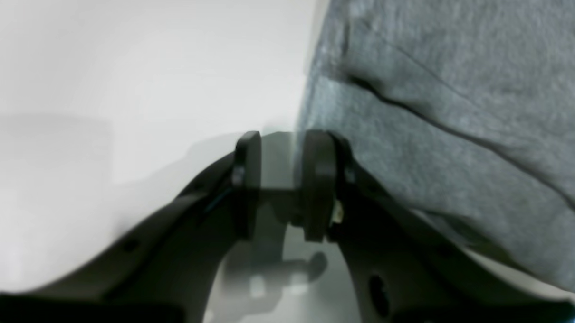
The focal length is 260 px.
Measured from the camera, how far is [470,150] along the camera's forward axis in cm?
14.3

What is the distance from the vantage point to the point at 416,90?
128 millimetres

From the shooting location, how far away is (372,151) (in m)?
0.130

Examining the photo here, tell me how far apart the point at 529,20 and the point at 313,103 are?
5.83 inches

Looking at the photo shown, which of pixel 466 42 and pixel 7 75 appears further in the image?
pixel 466 42

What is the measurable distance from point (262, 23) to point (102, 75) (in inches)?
2.69

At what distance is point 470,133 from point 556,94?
7.7cm

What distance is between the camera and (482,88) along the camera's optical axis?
0.140 m

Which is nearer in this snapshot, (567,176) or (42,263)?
(42,263)

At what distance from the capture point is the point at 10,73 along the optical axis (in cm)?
9.5

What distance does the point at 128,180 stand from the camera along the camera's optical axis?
4.22 inches

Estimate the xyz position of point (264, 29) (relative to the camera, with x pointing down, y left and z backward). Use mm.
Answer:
(-59, 10, -115)

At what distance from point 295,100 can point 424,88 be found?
66 millimetres

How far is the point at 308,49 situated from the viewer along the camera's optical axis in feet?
0.394

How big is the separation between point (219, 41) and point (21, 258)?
0.385ft

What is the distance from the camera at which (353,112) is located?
12.7 centimetres

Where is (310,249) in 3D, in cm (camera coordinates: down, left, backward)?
(4.4, -1.1, -12.8)

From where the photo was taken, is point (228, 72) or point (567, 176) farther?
point (567, 176)

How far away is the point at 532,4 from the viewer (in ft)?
0.494

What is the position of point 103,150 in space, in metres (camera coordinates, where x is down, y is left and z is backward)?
(-0.005, 0.074, -0.104)

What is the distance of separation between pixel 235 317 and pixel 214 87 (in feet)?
0.348
